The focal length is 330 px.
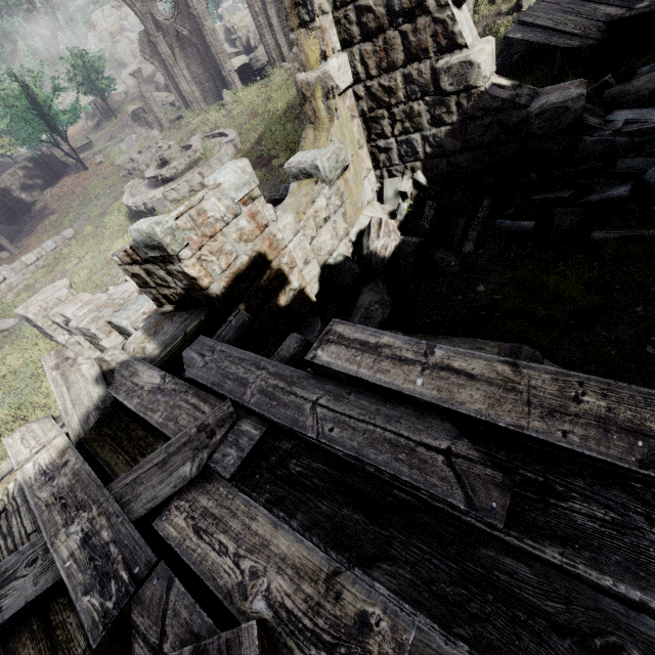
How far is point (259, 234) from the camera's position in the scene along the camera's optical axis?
375 cm

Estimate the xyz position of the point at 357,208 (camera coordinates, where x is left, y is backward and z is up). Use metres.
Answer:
(-0.56, -6.07, 2.21)

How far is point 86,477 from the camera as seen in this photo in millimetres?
2143

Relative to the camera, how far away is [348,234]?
5941mm

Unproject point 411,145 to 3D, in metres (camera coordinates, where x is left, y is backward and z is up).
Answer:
(-1.50, -5.82, 3.23)

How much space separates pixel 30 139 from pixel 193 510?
35.4 m

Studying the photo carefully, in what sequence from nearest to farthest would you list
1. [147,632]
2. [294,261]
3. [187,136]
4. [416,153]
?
1. [147,632]
2. [294,261]
3. [416,153]
4. [187,136]

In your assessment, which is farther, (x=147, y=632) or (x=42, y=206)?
(x=42, y=206)

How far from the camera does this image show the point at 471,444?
149 centimetres

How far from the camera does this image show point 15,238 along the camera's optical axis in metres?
24.1

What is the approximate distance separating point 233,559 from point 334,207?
5066 millimetres

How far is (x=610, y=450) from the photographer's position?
1260mm

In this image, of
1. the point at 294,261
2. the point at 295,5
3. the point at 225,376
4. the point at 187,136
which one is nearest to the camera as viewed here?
the point at 225,376

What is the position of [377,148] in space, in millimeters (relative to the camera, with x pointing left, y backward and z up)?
(-929, -6129, 3342)

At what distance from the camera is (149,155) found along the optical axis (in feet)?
68.7

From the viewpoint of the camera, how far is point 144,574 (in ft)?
4.96

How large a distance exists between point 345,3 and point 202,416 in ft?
19.8

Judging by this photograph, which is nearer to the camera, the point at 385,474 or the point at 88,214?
the point at 385,474

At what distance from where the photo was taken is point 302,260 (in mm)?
4645

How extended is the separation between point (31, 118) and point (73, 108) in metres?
2.99

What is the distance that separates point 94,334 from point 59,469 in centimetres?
587

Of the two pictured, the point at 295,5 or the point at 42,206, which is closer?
the point at 295,5

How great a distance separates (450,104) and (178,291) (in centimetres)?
497
